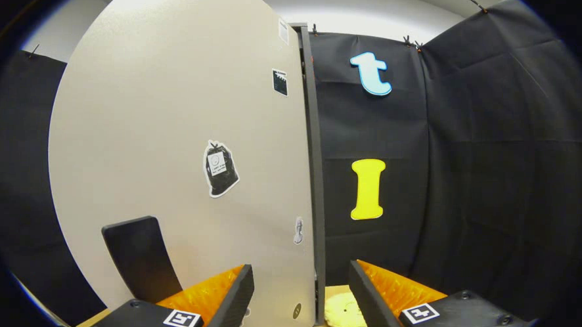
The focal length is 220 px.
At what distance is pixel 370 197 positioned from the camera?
0.907 m

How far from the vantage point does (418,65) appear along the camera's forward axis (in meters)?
0.919

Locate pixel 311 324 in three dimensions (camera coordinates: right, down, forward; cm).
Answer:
(4.8, 46.2, 39.1)

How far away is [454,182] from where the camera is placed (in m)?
0.738

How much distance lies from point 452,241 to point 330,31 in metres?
1.347

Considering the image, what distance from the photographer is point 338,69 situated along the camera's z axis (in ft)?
3.052

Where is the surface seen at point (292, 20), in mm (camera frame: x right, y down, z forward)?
(0, -935, 958)

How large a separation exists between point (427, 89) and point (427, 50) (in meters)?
0.281

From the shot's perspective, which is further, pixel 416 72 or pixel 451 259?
pixel 416 72

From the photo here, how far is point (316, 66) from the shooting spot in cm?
93.6

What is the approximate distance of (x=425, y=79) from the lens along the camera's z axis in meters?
0.910

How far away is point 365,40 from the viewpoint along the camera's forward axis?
0.936m

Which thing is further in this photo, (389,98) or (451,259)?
(389,98)

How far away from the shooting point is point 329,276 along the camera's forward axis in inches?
35.45

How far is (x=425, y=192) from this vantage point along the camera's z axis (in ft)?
2.929

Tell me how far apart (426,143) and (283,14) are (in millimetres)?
1141

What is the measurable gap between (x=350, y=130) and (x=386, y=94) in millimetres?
291

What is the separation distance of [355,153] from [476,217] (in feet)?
2.046

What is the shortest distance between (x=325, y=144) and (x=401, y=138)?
0.369 metres

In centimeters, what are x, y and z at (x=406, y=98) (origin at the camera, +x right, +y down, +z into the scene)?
(56.7, -38.1, 91.3)
